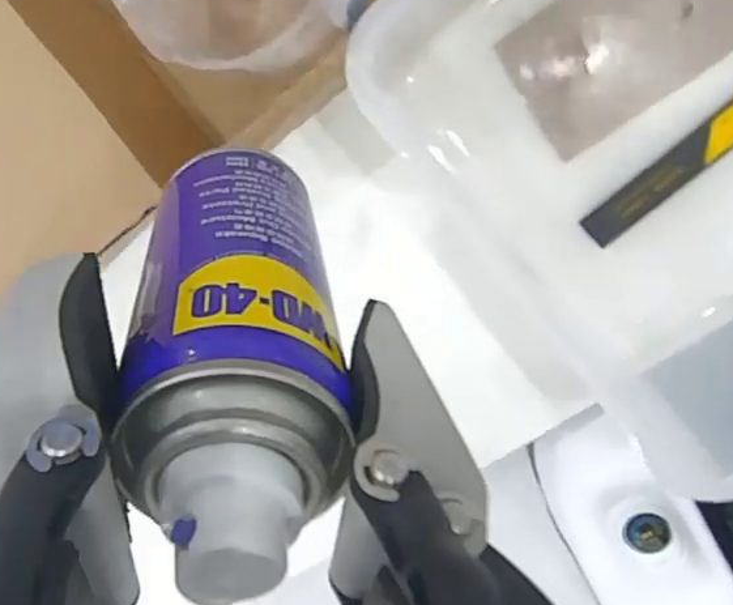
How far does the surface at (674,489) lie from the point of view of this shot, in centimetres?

22.7 centimetres

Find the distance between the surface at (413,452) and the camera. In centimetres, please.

10.1 centimetres

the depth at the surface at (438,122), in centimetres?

28.8 centimetres

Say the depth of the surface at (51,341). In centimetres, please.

10.1 centimetres

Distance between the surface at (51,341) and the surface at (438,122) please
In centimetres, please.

22.3 centimetres

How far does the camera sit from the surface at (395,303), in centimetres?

31.2 centimetres

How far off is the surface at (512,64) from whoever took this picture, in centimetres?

28.1 centimetres

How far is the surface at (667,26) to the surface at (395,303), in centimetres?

15.9 centimetres

